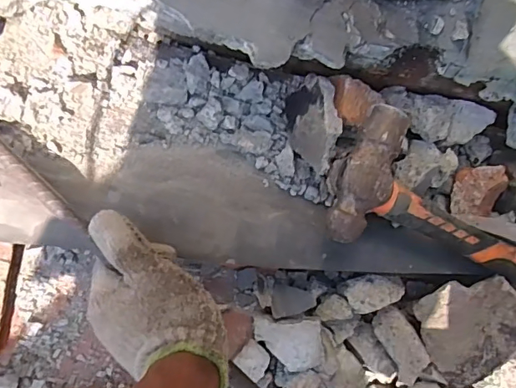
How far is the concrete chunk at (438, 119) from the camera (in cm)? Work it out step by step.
Edge pixels: (380, 93), (496, 117)
Actual span ≈ 11.5 cm
Apparent span = √((496 - 380)² + (117 - 93)²) = 118 px
Focal length ≈ 490 px
Depth = focal length · actual span / apparent span = 490 · 11.5 / 118 = 47.8 cm
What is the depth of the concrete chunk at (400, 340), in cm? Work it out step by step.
Edge pixels: (380, 309), (415, 381)
Actual span ≈ 8.1 cm
Apparent span = √((415 - 380)² + (381 - 309)²) = 80 px
Depth = focal length · actual span / apparent span = 490 · 8.1 / 80 = 49.6 cm
